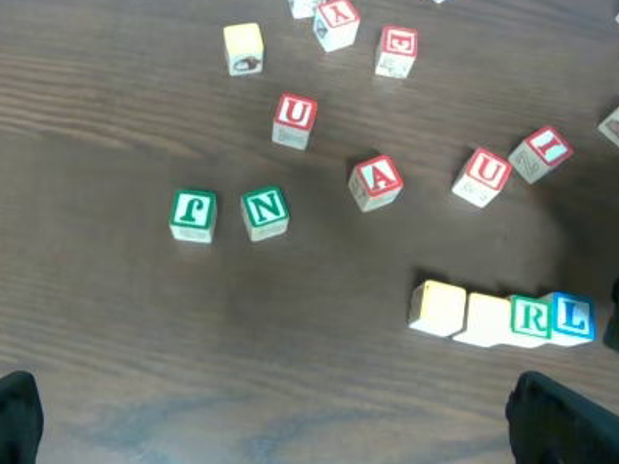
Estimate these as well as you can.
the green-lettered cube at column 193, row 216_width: 31 millimeters
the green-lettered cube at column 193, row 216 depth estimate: 372 millimeters
